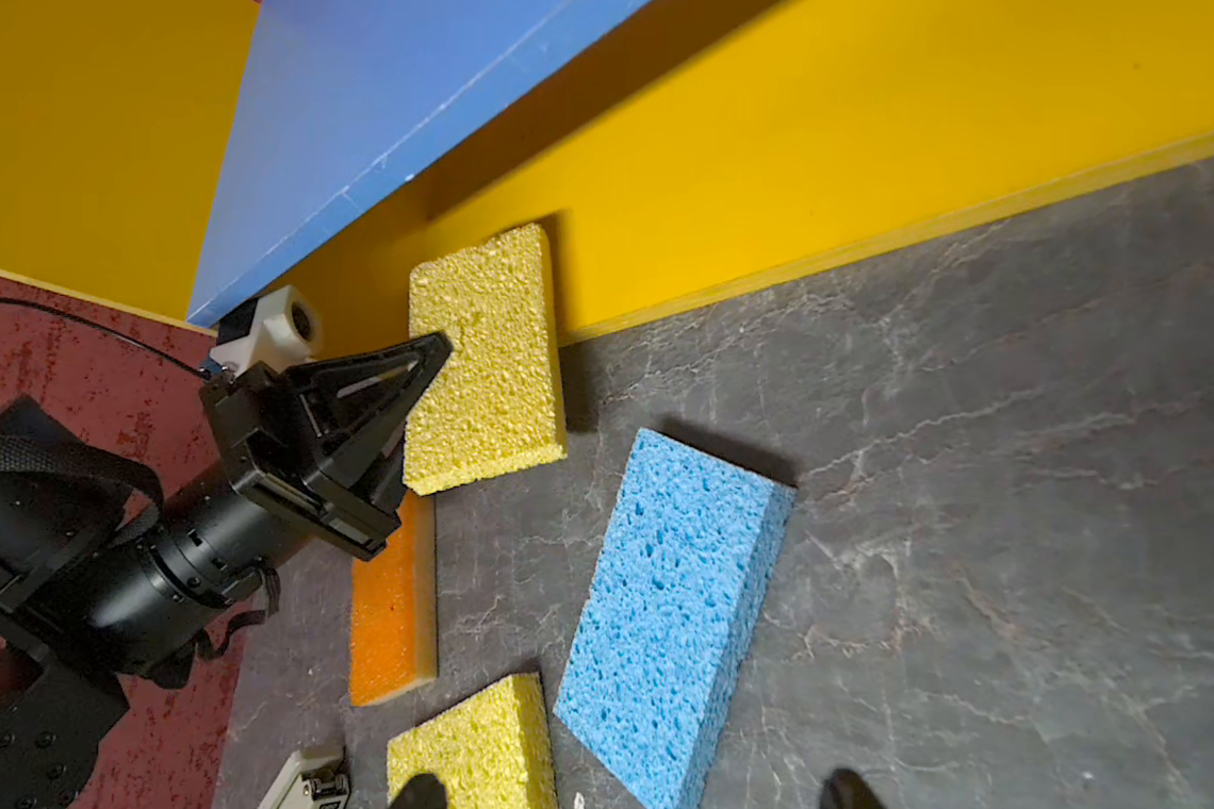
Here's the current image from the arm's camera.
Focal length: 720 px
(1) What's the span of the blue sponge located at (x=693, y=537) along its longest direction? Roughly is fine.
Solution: I make the blue sponge located at (x=693, y=537) about 12cm.
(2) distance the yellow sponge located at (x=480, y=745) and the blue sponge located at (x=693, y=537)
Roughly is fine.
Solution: About 15cm.
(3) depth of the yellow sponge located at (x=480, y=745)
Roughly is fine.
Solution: Roughly 33cm.
